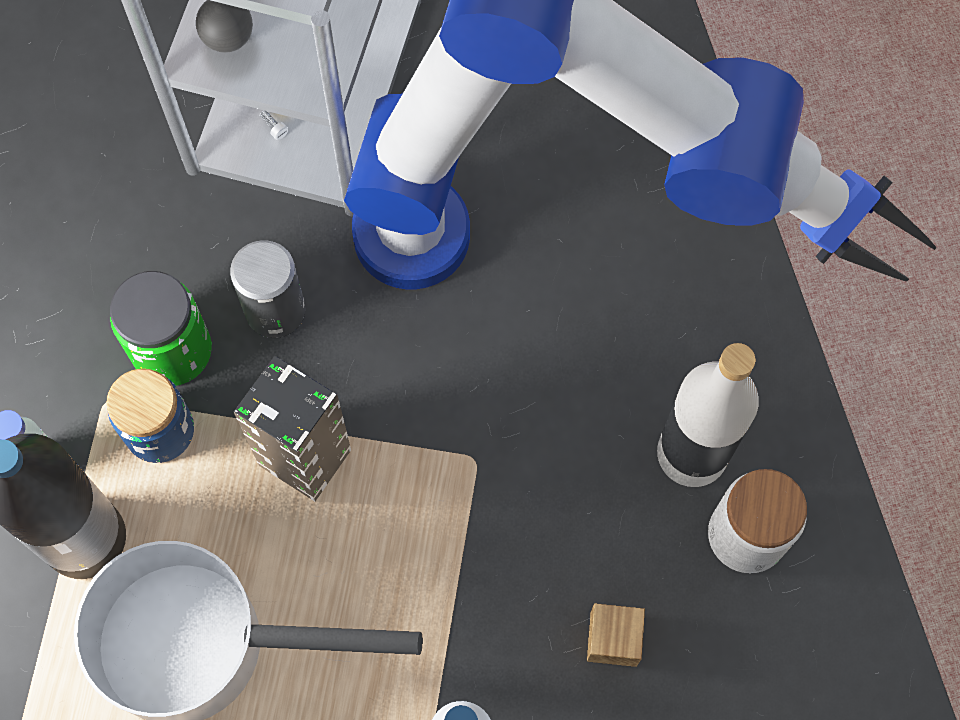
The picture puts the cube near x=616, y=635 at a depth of 1.57 m.
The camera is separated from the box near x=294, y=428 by 1.48 m.
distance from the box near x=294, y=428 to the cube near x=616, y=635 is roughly 0.38 m
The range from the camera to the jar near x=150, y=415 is 1.58 m.
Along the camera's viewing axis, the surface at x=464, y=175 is 1.79 m out.
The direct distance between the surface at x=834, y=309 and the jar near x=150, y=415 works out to 1.45 m.
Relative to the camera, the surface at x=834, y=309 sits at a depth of 2.68 m.
